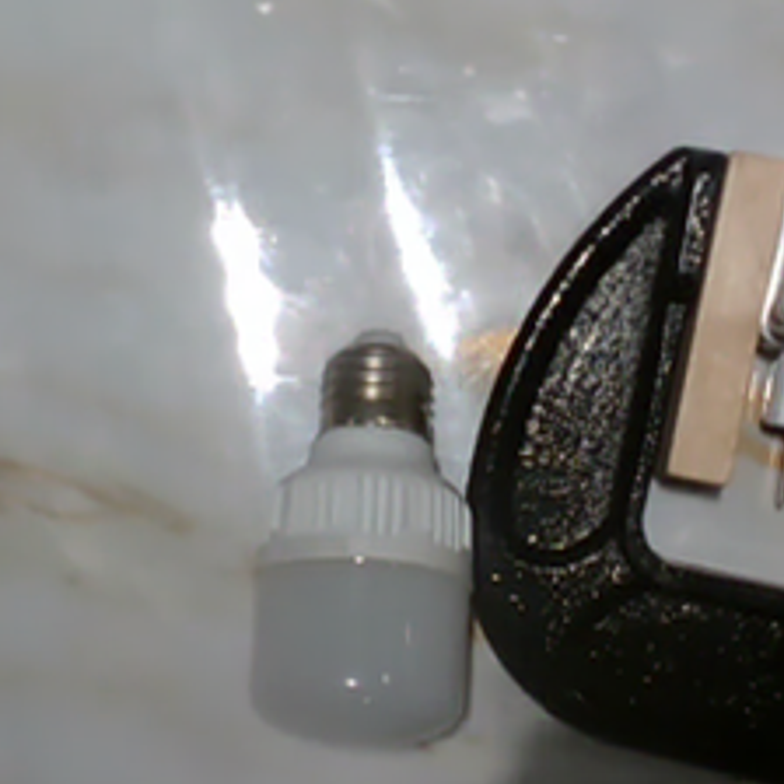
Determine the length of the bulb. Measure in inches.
3.8 inches
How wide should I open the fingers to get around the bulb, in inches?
1.8 inches
